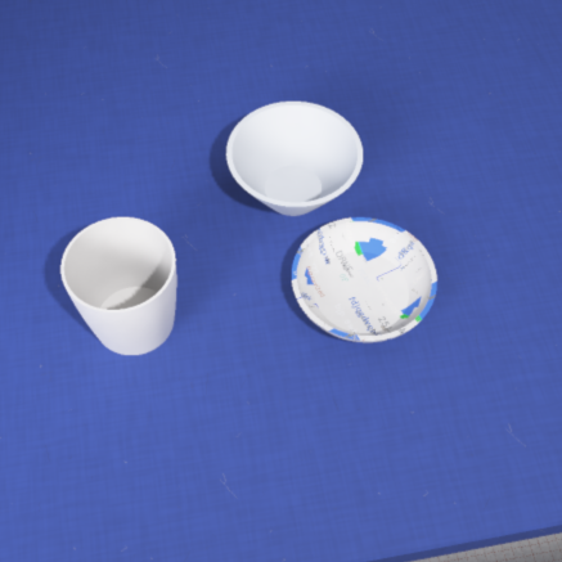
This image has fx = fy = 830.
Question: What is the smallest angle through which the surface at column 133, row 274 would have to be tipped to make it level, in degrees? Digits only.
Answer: 82

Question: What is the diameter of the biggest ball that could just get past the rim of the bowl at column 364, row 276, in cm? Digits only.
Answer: 9.8

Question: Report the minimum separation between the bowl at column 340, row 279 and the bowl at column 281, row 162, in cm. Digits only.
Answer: 1.5

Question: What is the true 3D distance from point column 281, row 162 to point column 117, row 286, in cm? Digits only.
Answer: 16.9

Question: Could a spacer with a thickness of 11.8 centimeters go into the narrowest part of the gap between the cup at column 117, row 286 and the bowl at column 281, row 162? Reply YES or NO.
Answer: NO

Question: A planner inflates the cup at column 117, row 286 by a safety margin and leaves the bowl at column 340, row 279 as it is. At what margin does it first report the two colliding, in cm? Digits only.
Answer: 8.3

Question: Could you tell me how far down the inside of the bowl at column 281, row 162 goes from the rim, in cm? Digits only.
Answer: 4.3

